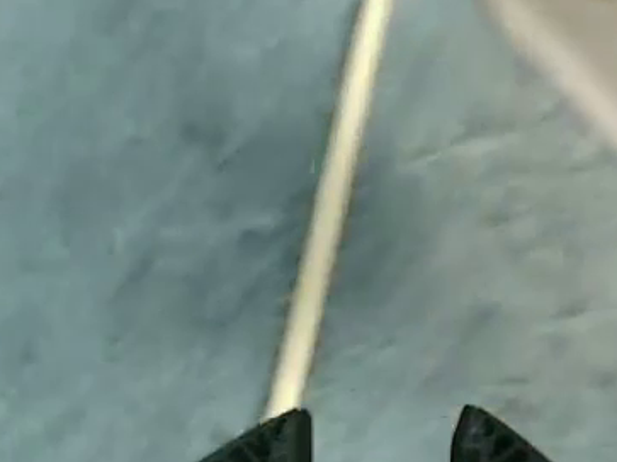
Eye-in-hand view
Check whether the distance from the camera to the point at (415, 167) is below 0.4 m. Reply YES or NO.

YES.

Looking at this photo, what's the depth of the point at (577, 184)? Reply in plain English.

The point at (577, 184) lies at roughly 0.172 m from the camera.

Does the point at (396, 235) fall at a range of less than 0.2 m from the camera? Reply YES or NO.

YES.

Need depth of the point at (442, 325) from the camera. Reply in plain English.

The point at (442, 325) is at a depth of 0.166 m.

depth from camera for the point at (266, 231)
Reply in plain English.

In camera coordinates, the point at (266, 231) has a depth of 0.169 m.

Let me check the distance from the point at (442, 325) to the point at (396, 235). Reply in plain English.

The point at (442, 325) and the point at (396, 235) are 0.022 m apart.

From where this photo was taken, how far away is the point at (201, 226)? Reply in plain English.

Measured from the camera, the point at (201, 226) is 0.170 m away.

